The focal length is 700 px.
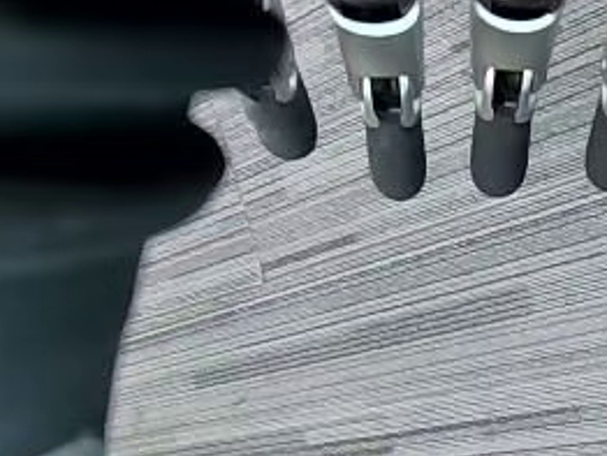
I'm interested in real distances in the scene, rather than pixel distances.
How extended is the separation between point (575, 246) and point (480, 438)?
223 millimetres

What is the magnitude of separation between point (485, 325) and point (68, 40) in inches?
26.05

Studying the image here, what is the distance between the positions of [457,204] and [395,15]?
0.589 meters

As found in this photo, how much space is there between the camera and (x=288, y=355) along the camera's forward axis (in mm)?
856

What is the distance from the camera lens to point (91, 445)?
0.078 metres

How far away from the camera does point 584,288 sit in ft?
2.000

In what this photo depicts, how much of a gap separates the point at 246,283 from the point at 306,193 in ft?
0.482

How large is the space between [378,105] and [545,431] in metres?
0.567

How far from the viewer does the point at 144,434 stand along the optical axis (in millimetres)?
1047

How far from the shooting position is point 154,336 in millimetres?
1024

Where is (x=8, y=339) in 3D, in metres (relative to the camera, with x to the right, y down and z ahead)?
(-0.025, 0.010, 0.067)

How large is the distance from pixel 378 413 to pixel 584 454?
244mm

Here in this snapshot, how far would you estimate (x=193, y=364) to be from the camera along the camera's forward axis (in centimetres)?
97.3

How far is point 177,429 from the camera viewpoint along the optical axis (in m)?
0.997

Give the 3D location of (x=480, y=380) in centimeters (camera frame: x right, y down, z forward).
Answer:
(17.7, 15.3, 68.3)

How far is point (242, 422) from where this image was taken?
0.913m

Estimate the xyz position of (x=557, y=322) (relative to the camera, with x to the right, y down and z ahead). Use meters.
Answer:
(0.237, 0.086, 0.628)

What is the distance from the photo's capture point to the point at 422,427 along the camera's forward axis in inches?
28.71
